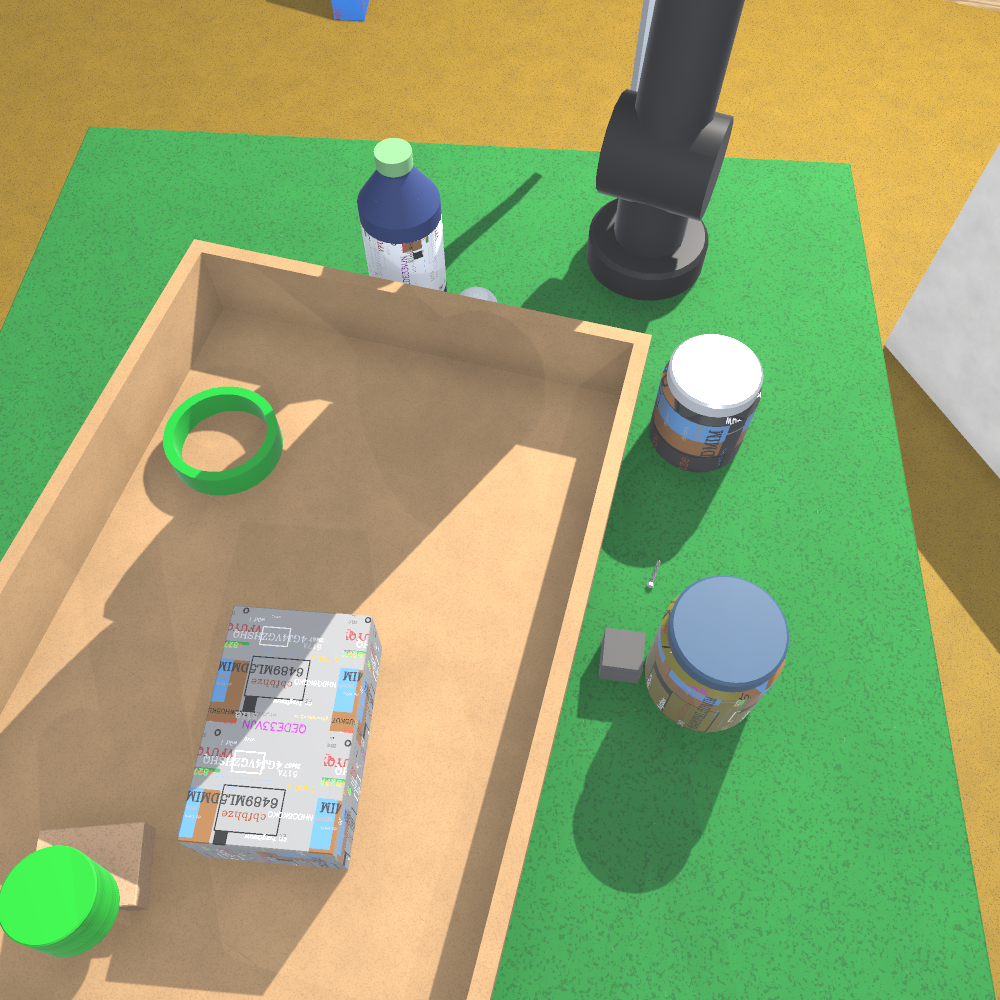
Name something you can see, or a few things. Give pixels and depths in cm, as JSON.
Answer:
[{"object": "box", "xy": [285, 739], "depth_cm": 58.2}]

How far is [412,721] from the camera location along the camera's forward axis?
0.654 meters

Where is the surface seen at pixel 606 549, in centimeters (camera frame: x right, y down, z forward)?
(8.4, 3.9, 72.5)

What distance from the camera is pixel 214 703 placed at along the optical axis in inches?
23.38

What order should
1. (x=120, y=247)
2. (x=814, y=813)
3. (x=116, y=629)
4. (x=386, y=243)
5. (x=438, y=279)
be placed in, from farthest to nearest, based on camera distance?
(x=120, y=247), (x=438, y=279), (x=386, y=243), (x=116, y=629), (x=814, y=813)

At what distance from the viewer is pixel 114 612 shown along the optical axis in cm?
69.4

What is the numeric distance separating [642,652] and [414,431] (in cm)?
27.1

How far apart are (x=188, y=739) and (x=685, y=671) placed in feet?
1.149

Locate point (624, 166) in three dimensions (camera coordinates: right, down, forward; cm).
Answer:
(10.2, -27.3, 74.8)

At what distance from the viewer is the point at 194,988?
0.570 m

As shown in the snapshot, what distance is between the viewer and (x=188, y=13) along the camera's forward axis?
249.3 centimetres

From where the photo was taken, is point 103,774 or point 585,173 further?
point 585,173

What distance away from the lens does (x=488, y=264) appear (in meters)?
0.874

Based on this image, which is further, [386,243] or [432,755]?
[386,243]

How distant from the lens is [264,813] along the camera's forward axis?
1.837ft

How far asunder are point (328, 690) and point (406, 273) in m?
0.372

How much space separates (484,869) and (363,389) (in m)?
0.407

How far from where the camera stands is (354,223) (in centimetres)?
90.1
